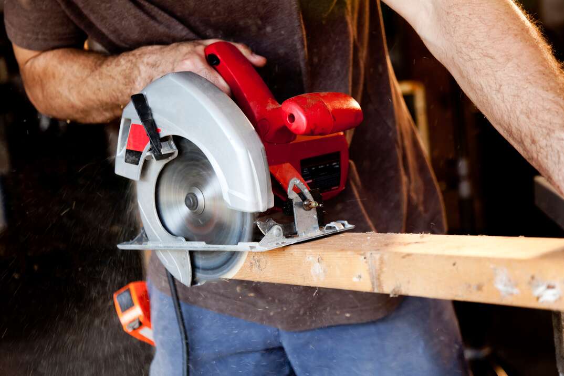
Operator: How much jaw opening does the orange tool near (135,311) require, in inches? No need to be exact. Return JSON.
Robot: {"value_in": 2}
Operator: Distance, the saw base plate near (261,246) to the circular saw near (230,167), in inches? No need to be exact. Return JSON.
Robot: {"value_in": 4}
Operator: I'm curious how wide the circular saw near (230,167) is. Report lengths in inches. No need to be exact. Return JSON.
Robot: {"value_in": 10}
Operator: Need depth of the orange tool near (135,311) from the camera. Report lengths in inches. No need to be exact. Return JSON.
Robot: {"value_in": 51}
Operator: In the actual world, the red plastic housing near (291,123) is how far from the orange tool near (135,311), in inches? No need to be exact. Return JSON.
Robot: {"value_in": 18}
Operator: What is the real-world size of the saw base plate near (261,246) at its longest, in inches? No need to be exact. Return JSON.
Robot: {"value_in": 11}
